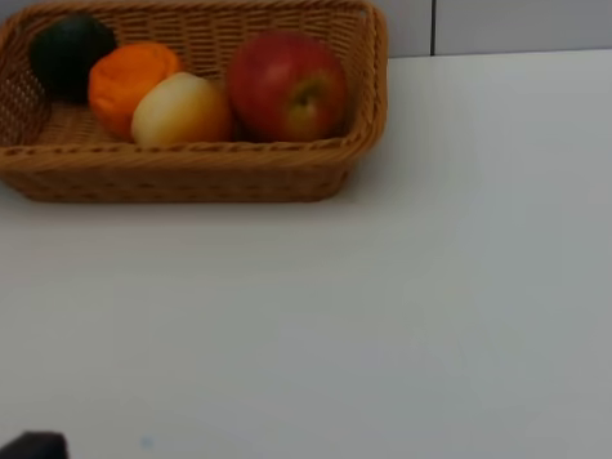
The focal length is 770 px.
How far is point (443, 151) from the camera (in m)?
0.597
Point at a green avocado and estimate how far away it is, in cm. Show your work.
Location: (68, 50)
Edge pixels: (46, 94), (88, 15)
Apparent size = sqrt((88 - 46)^2 + (94 - 15)^2) = 89 px
True size ≈ 7.1 cm
Depth = focal length * true size / apparent size = 770 * 7.1 / 89 = 61.4 cm
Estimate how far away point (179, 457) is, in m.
0.424
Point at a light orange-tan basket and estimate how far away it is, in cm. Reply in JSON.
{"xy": [182, 179], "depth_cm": 53.0}
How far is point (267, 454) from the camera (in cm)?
42.4
